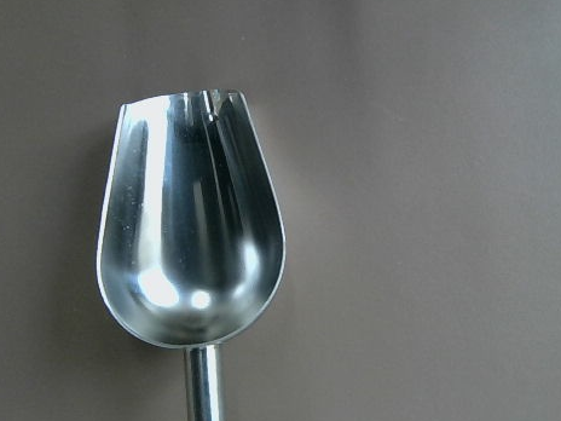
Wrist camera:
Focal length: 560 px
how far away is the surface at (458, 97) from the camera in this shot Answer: 314 mm
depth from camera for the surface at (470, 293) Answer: 305 mm
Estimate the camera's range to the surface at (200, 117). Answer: 311 mm
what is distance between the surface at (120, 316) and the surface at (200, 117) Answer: 113 mm
